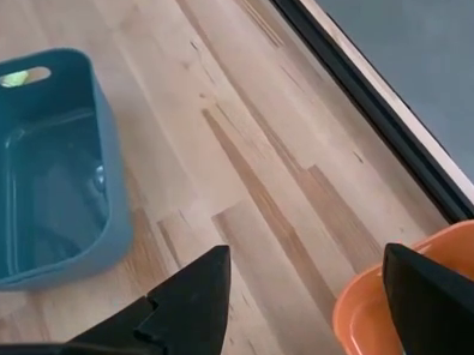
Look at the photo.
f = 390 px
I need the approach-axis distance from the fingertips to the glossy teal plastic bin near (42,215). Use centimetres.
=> 24.9 cm.
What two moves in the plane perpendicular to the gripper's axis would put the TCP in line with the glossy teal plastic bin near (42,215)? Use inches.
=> Left by 9.4 in / down by 3.8 in.
